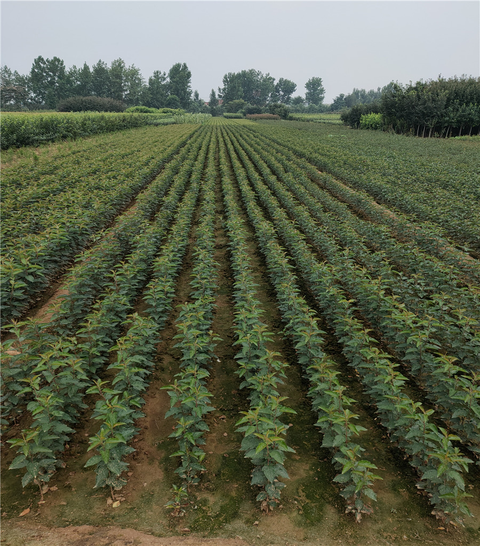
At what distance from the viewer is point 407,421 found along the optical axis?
11.1 feet

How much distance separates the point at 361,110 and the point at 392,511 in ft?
200

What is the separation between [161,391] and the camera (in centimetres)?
470

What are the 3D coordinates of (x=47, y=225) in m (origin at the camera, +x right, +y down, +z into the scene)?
(-5.57, -1.37, 8.55)

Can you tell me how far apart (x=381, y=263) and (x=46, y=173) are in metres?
16.1

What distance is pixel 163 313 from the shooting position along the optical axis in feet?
20.1

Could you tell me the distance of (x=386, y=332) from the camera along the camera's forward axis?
5.36m

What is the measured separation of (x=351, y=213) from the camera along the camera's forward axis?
1160 cm

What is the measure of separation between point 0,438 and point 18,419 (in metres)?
0.31

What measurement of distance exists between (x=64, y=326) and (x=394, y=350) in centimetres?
602

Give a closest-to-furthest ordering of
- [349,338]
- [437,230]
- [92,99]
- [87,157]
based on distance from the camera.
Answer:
[349,338] → [437,230] → [87,157] → [92,99]

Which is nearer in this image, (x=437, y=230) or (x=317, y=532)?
(x=317, y=532)

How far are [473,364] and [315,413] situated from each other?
267 cm

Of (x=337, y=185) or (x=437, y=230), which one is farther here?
(x=337, y=185)

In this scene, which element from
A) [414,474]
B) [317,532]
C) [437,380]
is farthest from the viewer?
[437,380]

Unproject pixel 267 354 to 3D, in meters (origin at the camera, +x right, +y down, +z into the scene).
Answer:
(0.40, 1.18, 4.27)

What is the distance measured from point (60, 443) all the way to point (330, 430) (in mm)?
3197

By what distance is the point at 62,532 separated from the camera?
9.37 feet

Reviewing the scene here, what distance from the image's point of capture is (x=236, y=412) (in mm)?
4402

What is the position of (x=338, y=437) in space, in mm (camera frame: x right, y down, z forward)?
(1075, 1798, 3221)

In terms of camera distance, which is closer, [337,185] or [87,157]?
[337,185]

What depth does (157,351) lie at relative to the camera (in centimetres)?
554

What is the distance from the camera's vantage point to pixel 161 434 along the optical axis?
404 cm
